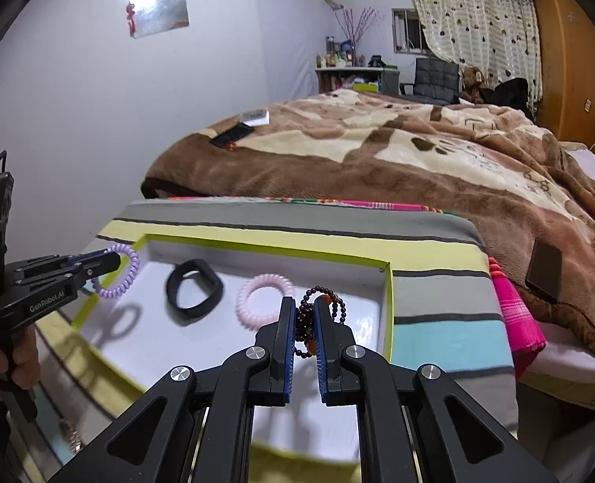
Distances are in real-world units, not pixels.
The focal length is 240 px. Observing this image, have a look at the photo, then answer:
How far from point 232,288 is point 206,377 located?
6.21 inches

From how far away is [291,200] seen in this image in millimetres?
323

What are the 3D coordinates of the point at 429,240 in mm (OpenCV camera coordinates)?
(143, -1, 238)

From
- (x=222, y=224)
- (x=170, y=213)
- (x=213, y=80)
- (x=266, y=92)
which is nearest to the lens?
(x=222, y=224)

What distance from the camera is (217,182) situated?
0.580 m

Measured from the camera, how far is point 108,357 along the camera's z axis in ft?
0.532

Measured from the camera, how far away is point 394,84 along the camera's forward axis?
1.857 m

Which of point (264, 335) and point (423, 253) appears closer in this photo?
point (264, 335)

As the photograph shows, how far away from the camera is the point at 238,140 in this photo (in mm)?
761

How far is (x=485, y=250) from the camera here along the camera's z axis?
221 mm

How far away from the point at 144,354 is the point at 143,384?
30mm

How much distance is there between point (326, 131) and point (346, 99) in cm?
63.6

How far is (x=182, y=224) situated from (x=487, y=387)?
0.390 metres

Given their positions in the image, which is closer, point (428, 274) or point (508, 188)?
point (428, 274)

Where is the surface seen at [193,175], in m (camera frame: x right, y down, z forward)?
(-0.299, -0.191, 0.636)

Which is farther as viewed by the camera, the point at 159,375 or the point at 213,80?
the point at 213,80

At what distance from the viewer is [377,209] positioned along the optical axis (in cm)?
28.5

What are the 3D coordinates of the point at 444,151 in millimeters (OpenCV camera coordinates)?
(401, -248, 547)

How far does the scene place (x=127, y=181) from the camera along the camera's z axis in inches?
47.24

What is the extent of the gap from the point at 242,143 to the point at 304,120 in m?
0.268

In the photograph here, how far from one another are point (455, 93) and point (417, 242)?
2.207 meters

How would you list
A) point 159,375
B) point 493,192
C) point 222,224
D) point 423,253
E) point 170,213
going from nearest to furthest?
point 159,375
point 423,253
point 222,224
point 170,213
point 493,192

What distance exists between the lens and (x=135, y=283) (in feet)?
0.786
